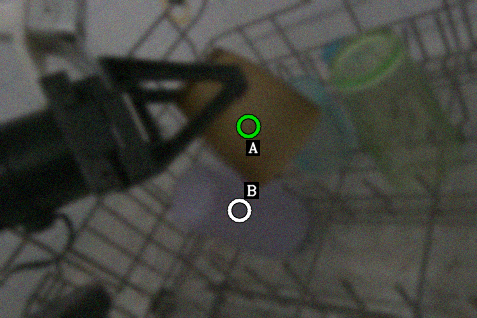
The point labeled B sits 0.255 metres from the gripper's fingertips.
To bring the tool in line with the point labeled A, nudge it left.
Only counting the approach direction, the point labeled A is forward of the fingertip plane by 0.151 metres.
